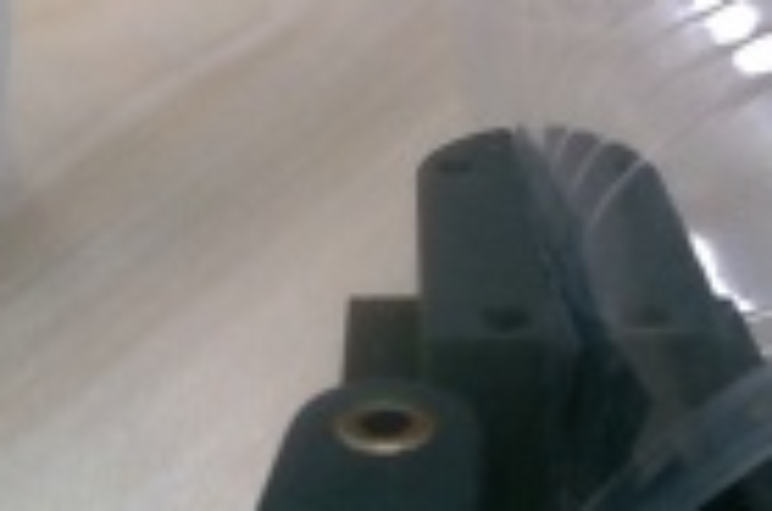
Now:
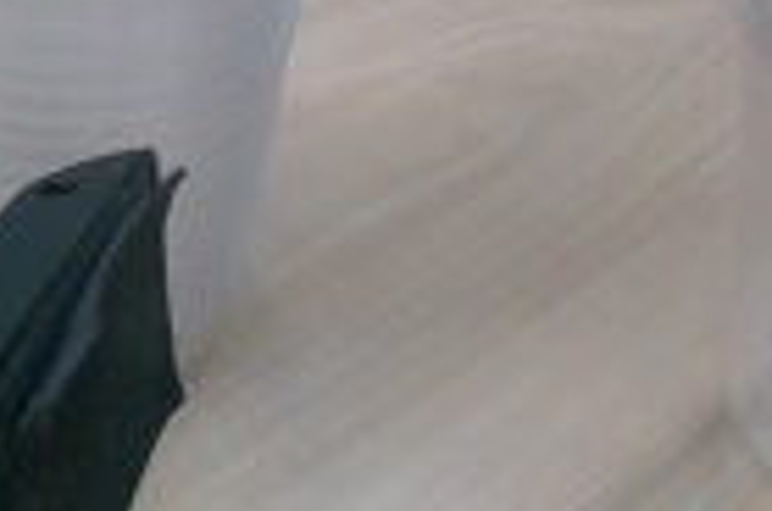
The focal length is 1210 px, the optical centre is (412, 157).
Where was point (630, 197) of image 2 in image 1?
[423, 58]
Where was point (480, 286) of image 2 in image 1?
[271, 163]
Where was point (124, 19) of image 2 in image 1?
out of view
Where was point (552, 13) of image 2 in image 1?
out of view
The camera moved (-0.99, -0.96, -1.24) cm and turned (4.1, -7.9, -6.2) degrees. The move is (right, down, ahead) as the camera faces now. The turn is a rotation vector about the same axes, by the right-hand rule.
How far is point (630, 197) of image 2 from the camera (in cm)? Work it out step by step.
Same point in image 1: (423, 58)
Lens distortion: small
Corrected for the turn = (423, 58) rotated by (-4.1, 7.9, 6.2) degrees = (597, 155)
Disparity in y = 155 - 197 = -42 px
Pixels from centre = 155 - 157 = -2 px
Depth = (focal length · move down - pixels from centre · move ahead) / disparity = (1210 · (-0.96) - (-2) · (-1.24)) / (-42) = (-1161.6 - 2.48) / (-42) = -1164.08 / (-42) = 27.7 cm
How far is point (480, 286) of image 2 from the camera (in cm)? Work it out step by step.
Same point in image 1: (271, 163)
Lens distortion: small
Corrected for the turn = (271, 163) rotated by (-4.1, 7.9, 6.2) degrees = (434, 243)
Disparity in x = 434 - 480 = -46 px
Pixels from centre = 434 - 412 = 22 px
Depth = (focal length · move right - pixels from centre · move ahead) / disparity = (1210 · (-0.99) - 22 · (-1.24)) / (-46) = (-1197.9 - (-27.28)) / (-46) = -1170.62 / (-46) = 25.4 cm
